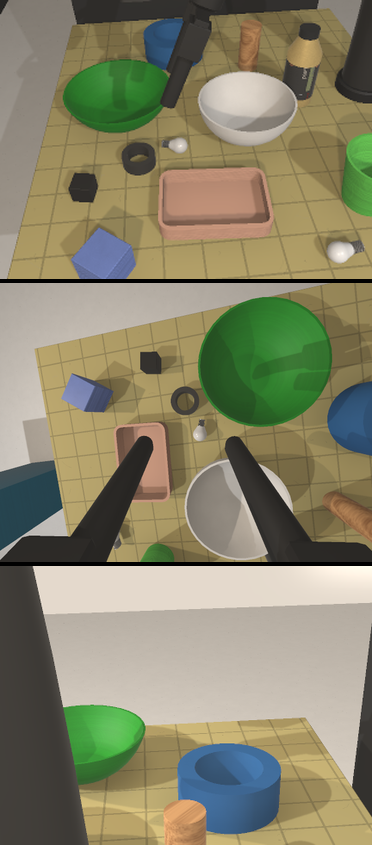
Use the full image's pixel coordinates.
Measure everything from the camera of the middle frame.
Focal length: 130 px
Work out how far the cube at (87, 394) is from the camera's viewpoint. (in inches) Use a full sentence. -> In camera coordinates, the cube at (87, 394) has a depth of 8.2 in.
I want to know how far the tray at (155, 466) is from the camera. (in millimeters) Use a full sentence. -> Relative to the camera, the tray at (155, 466) sits at a depth of 248 mm.
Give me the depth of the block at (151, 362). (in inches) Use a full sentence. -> Looking through the camera, the block at (151, 362) is about 8.4 in away.
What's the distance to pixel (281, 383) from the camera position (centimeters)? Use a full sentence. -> From where the picture was taken, pixel (281, 383) is about 21.2 cm away.
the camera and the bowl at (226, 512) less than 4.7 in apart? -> No.
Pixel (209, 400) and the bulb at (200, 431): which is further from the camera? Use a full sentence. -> Between the bulb at (200, 431) and pixel (209, 400), the one that lies farther from the camera is the bulb at (200, 431).
